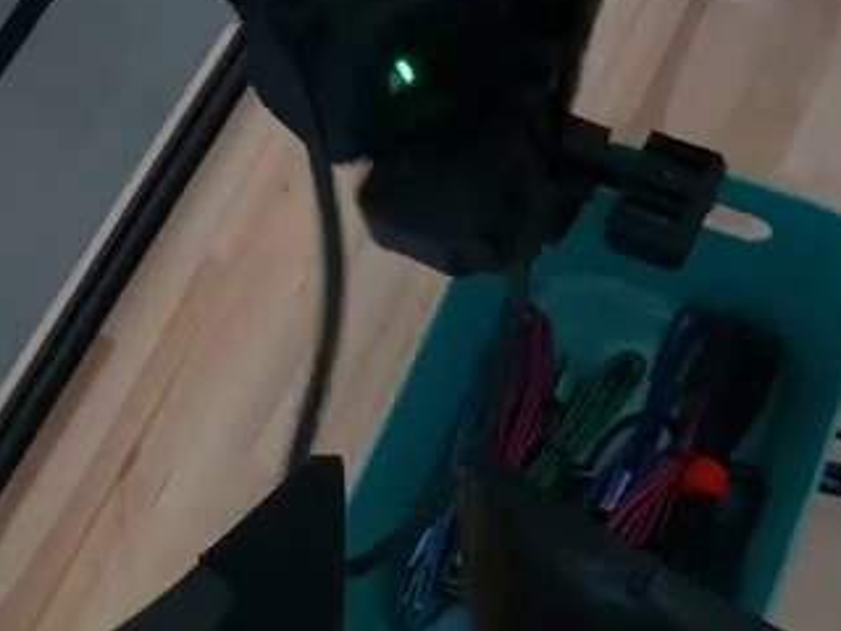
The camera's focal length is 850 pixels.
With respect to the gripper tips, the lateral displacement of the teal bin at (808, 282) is 8.2 in right.
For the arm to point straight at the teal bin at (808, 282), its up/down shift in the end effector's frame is 1.8 in down.
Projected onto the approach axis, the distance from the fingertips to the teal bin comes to 11.3 in.
